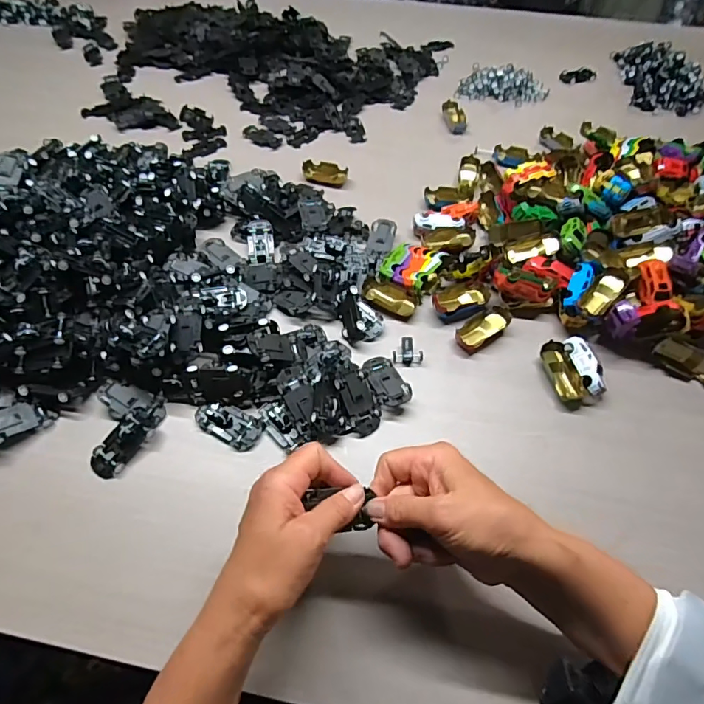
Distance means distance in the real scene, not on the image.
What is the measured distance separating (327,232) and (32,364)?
13.23 inches

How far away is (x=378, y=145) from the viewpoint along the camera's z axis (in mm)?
706

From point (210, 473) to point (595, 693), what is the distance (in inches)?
12.73

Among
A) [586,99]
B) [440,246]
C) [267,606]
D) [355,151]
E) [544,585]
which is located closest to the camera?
[267,606]

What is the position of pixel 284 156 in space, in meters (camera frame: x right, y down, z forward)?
(-0.098, -0.284, 0.679)

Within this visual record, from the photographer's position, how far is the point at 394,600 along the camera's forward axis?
36.3cm

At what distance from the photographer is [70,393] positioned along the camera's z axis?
0.444 metres

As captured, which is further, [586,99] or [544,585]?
[586,99]

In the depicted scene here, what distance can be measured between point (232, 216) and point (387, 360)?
29.3 centimetres

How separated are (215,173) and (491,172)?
0.383 meters

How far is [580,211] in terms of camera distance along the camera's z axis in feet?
1.881

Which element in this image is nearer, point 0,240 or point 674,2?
point 0,240

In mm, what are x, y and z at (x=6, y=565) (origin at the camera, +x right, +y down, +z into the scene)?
(-283, 175, 382)

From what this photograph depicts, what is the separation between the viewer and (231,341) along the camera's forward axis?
0.456 metres

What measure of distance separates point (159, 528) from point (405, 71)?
2.619ft

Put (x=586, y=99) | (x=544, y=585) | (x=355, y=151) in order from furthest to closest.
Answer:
(x=586, y=99), (x=355, y=151), (x=544, y=585)

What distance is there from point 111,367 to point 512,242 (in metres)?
0.471

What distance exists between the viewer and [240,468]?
0.423 metres

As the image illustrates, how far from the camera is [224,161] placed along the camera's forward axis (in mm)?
665

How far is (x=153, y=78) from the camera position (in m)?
0.796

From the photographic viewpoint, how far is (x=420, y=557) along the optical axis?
318mm

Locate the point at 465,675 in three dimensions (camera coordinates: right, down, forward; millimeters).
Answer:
(81, 231, 333)

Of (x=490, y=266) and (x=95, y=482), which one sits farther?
(x=490, y=266)
